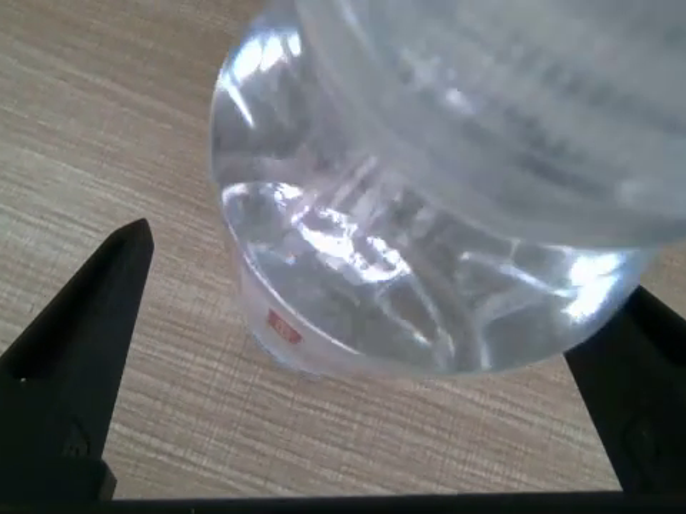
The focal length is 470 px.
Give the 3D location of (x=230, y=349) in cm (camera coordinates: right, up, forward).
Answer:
(-4.7, -3.9, 19.2)

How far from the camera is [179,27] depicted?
0.232 metres

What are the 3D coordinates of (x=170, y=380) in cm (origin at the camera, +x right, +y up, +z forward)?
(-7.0, -5.0, 18.4)

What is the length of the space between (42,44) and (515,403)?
0.909ft

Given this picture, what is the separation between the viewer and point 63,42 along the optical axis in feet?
0.714

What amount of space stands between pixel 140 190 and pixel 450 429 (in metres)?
0.169

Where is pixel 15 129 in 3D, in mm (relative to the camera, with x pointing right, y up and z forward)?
(-151, 59, 200)

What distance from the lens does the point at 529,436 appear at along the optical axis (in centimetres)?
20.4

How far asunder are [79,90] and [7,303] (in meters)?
0.105

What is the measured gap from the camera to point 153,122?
0.214 meters

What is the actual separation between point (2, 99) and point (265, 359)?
0.173 meters

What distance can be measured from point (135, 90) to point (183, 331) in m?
0.121

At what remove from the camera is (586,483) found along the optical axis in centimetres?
20.2

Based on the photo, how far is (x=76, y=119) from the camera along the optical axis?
0.207 metres

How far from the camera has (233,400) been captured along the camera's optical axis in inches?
7.37

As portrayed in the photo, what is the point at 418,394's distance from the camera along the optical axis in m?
0.199

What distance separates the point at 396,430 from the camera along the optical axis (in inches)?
7.67

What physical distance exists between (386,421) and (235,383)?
0.064 metres
